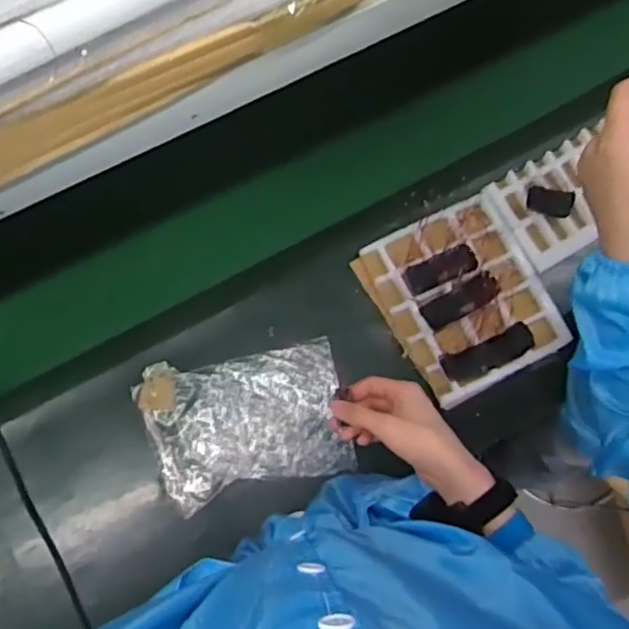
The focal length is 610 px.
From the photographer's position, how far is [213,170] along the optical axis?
2.907 feet

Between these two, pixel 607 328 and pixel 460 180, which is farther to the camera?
pixel 460 180

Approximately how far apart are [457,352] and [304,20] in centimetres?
53.4

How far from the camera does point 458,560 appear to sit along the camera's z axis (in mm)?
421

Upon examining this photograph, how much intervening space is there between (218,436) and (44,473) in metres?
0.244

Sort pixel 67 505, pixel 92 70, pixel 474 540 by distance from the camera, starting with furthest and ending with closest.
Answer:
pixel 67 505
pixel 474 540
pixel 92 70

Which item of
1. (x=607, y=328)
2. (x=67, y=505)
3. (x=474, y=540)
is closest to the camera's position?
(x=474, y=540)

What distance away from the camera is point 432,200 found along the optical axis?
0.902 meters

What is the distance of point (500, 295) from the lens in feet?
2.785

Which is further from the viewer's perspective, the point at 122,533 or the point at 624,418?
the point at 122,533

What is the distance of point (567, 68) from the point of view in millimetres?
940

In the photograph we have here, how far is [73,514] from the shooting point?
2.743 feet

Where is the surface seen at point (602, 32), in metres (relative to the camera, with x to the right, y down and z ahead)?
(0.440, -0.431, 0.931)

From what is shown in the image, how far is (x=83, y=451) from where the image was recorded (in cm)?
85.6

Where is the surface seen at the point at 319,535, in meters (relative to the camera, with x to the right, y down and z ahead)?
(0.005, 0.189, 0.520)

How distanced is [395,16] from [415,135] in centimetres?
40.8

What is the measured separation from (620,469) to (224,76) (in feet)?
1.539

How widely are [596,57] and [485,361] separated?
50.6 cm

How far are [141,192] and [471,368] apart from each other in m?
0.539

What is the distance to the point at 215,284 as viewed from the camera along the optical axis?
89.8 centimetres

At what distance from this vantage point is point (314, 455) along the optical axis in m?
0.853

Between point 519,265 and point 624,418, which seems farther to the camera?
point 519,265

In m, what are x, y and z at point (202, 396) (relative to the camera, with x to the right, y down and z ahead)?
(-0.160, 0.117, 0.868)
